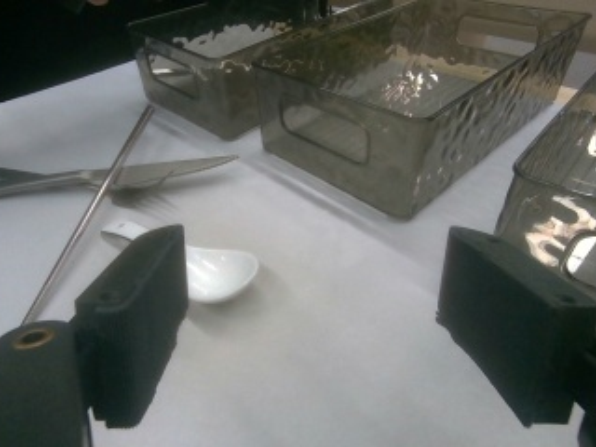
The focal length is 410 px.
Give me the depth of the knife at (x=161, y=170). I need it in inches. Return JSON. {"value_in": 12.2}
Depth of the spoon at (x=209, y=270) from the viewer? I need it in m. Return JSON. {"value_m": 0.236}
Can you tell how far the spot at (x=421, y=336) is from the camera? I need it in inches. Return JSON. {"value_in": 8.4}
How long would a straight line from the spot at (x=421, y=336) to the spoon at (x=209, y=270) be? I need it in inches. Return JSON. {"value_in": 4.8}
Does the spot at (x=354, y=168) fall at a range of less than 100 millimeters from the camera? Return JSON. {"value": false}
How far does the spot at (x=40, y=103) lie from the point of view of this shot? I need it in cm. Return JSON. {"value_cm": 44.7}
